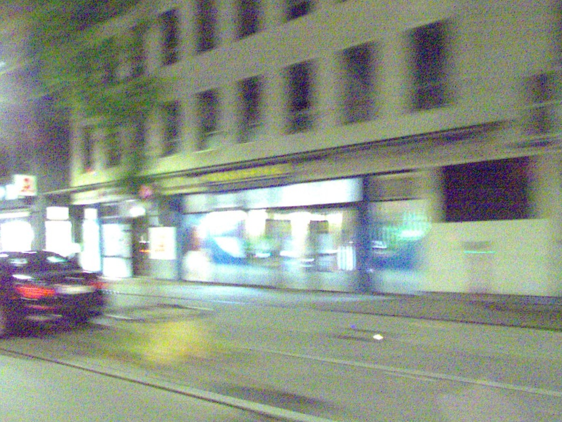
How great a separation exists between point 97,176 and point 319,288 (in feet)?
35.4

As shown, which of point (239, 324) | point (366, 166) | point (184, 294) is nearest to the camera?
point (239, 324)

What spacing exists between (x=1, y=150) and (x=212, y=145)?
38.2ft

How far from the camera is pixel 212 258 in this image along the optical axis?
16.4 m

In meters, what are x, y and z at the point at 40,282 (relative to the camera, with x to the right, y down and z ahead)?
(-3.78, 1.08, 7.76)

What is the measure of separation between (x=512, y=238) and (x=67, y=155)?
674 inches

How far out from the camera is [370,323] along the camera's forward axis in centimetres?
910

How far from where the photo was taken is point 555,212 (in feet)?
35.0

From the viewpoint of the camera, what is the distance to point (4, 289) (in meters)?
7.73

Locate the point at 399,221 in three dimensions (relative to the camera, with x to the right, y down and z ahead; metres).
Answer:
(2.92, 0.29, 13.55)

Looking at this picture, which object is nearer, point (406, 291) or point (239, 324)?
point (239, 324)

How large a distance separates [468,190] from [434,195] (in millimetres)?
740

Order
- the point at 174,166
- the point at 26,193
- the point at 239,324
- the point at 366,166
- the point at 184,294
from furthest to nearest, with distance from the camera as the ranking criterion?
the point at 26,193
the point at 174,166
the point at 184,294
the point at 366,166
the point at 239,324

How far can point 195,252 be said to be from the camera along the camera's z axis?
1698cm

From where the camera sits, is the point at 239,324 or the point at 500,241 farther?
the point at 500,241

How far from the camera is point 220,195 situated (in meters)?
14.3

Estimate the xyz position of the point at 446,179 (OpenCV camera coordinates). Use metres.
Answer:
(3.52, -0.65, 11.86)

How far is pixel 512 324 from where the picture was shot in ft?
28.9

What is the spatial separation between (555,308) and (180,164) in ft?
37.1

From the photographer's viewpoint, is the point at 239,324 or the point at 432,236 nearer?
the point at 239,324

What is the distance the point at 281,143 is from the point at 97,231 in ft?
31.7

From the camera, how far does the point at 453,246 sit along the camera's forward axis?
1176 cm

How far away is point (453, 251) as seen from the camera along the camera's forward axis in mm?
11761
